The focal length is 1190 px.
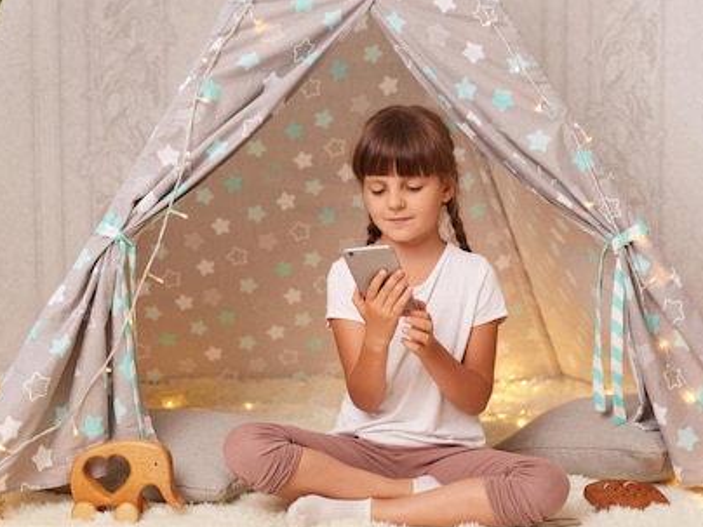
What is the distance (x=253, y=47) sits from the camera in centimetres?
219

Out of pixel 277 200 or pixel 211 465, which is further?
pixel 277 200

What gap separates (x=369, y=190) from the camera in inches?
87.3

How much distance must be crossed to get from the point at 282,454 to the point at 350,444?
0.16 metres

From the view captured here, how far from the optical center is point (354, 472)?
6.79ft

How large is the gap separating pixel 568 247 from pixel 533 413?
0.45m

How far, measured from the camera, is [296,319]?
3.07 m

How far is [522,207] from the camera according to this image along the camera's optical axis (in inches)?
109

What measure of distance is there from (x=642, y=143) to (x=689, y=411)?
1087mm

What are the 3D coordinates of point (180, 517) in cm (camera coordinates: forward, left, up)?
(212, 30, -45)

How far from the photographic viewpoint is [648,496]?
7.06 ft

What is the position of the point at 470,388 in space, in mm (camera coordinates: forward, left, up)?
(2126, -214, -225)

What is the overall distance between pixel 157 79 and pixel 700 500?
1.91 metres

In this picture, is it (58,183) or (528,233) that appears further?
(58,183)

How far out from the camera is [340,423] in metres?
2.25

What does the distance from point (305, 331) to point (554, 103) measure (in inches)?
44.0

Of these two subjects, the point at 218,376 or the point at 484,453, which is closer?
the point at 484,453

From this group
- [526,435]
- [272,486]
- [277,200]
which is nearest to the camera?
[272,486]

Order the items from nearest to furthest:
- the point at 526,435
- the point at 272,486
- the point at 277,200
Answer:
the point at 272,486
the point at 526,435
the point at 277,200

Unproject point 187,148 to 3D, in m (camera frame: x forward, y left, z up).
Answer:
(2.15, 0.30, 0.21)

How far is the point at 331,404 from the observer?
2.91 m

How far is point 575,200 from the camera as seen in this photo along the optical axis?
2.21m

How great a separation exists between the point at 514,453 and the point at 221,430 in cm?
57
